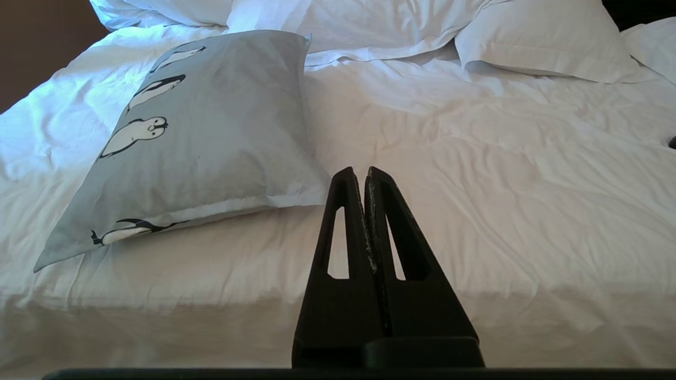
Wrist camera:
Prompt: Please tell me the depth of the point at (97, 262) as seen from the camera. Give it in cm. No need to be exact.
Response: 47

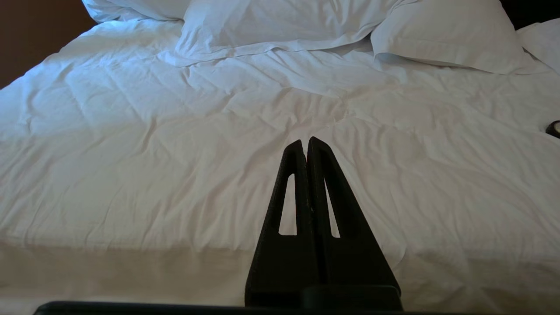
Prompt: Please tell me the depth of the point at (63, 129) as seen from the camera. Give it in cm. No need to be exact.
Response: 63

